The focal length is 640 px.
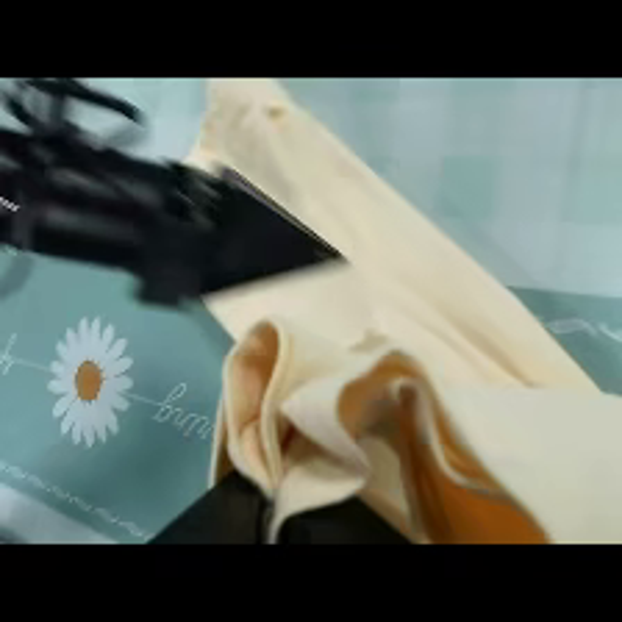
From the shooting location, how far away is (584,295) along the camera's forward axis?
37.6cm

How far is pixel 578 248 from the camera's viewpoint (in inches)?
14.88

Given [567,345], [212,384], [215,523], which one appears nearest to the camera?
[215,523]

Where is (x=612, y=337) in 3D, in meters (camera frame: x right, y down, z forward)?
(0.195, -0.005, 0.364)

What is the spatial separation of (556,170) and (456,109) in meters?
0.08

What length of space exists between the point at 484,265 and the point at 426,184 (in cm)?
7.1

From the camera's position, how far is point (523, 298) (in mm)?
395

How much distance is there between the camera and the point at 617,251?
1.202 ft

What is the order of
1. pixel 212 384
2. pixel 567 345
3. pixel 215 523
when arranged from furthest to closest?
pixel 212 384
pixel 567 345
pixel 215 523

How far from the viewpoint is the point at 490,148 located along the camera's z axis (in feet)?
1.35

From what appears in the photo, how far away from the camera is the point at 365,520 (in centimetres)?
14.0

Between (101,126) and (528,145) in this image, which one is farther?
(101,126)

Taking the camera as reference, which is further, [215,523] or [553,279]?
[553,279]

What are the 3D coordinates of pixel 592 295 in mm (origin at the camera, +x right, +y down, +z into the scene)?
(188, -29, 373)

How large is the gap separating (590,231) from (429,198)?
105 mm

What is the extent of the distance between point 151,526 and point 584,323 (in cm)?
37.0

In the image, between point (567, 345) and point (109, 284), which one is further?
point (109, 284)

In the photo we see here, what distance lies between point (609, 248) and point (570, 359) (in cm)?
6.9

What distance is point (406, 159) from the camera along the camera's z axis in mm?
445

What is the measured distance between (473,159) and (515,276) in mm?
83

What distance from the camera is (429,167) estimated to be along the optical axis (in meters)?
0.43

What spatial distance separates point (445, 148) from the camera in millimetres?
429

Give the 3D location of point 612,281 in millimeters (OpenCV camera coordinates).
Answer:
(196, -37, 367)
